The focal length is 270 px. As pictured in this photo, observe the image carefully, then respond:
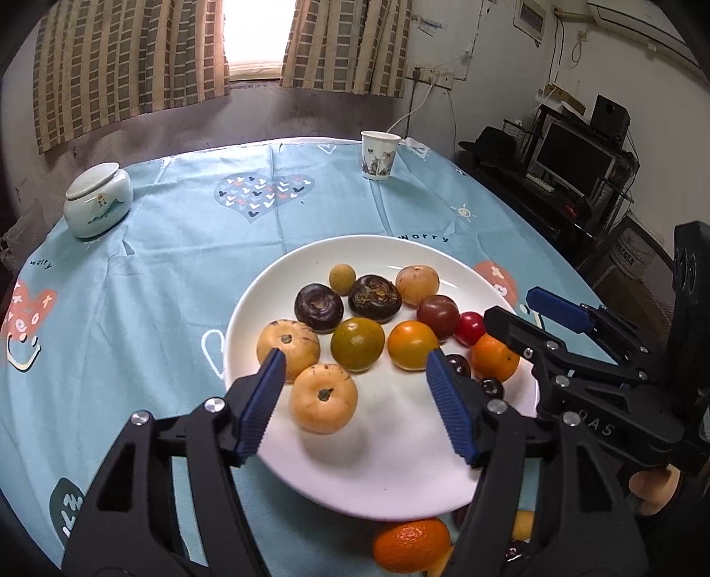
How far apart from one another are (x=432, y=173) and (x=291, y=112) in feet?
2.270

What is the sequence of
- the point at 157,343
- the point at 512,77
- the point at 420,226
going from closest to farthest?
the point at 157,343 → the point at 420,226 → the point at 512,77

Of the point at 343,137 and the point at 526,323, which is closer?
the point at 526,323

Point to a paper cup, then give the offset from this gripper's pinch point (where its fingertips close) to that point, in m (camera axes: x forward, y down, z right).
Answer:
(377, 154), offset (0.308, -0.256, 0.040)

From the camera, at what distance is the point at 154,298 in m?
0.224

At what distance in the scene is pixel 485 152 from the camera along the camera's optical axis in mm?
1046

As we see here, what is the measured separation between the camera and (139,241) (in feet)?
0.911

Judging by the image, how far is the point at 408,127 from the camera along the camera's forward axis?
3.502ft

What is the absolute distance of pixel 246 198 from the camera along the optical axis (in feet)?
1.245

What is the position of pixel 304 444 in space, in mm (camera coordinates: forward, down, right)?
(156, 108, -33)

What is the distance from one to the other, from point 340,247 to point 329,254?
0.014 m

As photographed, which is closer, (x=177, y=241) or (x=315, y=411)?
(x=315, y=411)

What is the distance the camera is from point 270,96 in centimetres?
81.2

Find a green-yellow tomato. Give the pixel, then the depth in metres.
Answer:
[357, 343], 0.187 metres

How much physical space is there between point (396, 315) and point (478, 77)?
4.500 ft

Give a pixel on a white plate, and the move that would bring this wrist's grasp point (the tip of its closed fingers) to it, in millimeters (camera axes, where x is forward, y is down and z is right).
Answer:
(391, 479), offset (15, 96, 24)

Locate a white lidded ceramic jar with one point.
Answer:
(96, 199)

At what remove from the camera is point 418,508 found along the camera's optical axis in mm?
114

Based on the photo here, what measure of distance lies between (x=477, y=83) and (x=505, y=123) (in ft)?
0.886

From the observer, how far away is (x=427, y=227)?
1.230 feet

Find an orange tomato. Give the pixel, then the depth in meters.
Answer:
(412,345), 0.194 meters

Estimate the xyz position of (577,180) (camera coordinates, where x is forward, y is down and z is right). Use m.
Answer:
(0.957, -0.506, 1.115)
